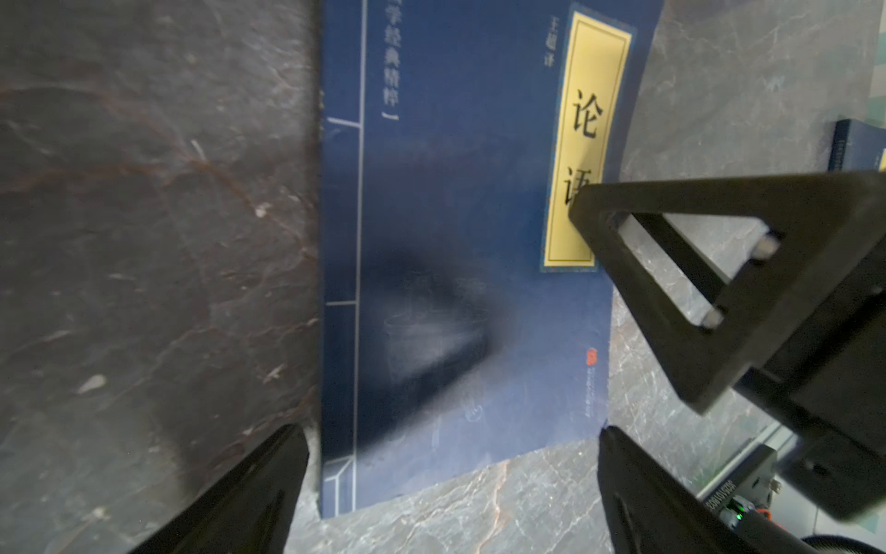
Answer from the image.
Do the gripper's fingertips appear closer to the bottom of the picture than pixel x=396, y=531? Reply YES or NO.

NO.

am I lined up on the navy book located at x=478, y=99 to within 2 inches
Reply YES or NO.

NO.

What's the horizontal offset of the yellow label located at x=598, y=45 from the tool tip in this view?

2.5 inches right.

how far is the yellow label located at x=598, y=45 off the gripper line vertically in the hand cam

4.2 inches up.

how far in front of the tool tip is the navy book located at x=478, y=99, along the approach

Approx. 2.3 inches.

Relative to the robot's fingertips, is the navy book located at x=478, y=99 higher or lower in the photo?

Higher.

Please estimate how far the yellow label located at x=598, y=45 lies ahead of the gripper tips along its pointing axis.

Approx. 3.6 inches.

